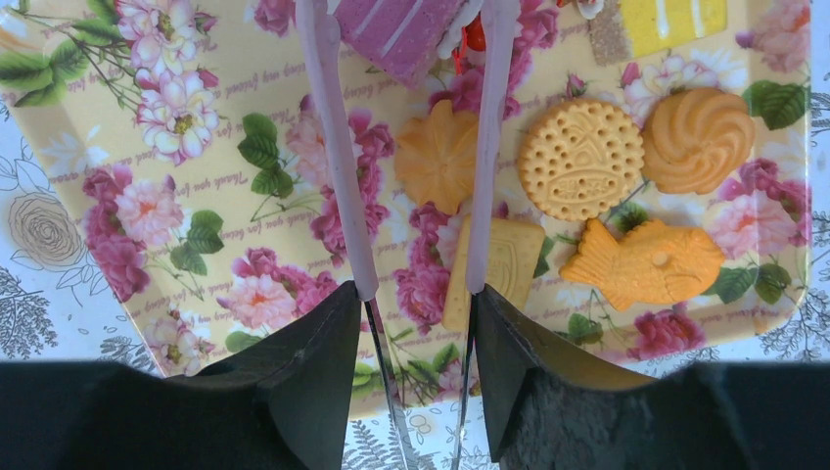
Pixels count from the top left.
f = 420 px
The camera is staying still. Which way should the floral tray at column 154, row 85 move so it's centred from side to side in the photo?
Right.
Look at the floral tray at column 154, row 85: is the stamped rectangular biscuit at column 517, row 237 to its left or its right in the photo?
Right.
